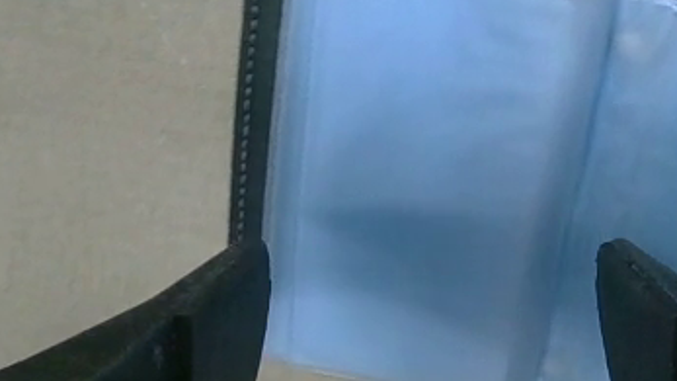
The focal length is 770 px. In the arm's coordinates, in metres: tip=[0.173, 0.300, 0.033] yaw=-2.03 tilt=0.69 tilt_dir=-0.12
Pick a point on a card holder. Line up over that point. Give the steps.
Card holder: pixel (445, 167)
Going straight down, the gripper lands at: (445, 242)
Error right in the image ≈ 0.000 m
Error up in the image ≈ 0.017 m
Image right, in the arm's axes = (cos(yaw), sin(yaw)) = (cos(-2.03), sin(-2.03)) = (-0.443, -0.896)
Image up, in the arm's axes = (-sin(yaw), cos(yaw)) = (0.896, -0.443)
Move = error right * image right + error up * image up = 0.000 * (-0.443, -0.896) + 0.017 * (0.896, -0.443) = (0.015, -0.008) m
Goal = tip + move = (0.173, 0.300) + (0.015, -0.008) = (0.188, 0.292) m
Length of the move = sqrt(0.015^2 + (-0.008)^2) = 0.017 m
Already lined up (within 0.02 m)? 0.017 < 0.02, so yes
